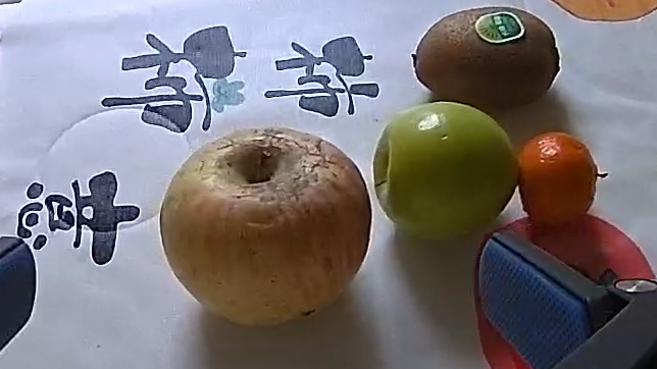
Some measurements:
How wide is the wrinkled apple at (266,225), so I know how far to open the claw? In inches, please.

approximately 2.8in

